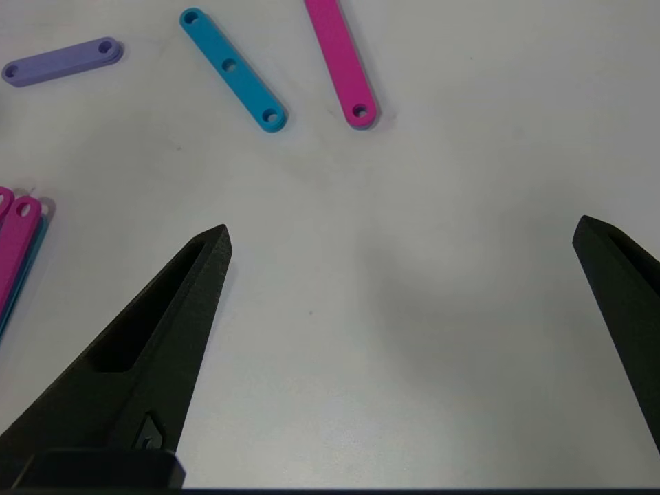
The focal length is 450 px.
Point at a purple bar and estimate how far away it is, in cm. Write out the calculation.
Location: (62, 61)
Edges: (3, 78), (123, 46)
Size in pixels = √((123 - 3)² + (78 - 46)²) = 124 px
Physical size ≈ 9.0 cm
Distance = focal length × physical size / size in pixels = 450 × 9.0 / 124 = 32.7 cm
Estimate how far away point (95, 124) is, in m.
0.305
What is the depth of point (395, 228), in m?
0.262
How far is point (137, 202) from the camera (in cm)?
28.6
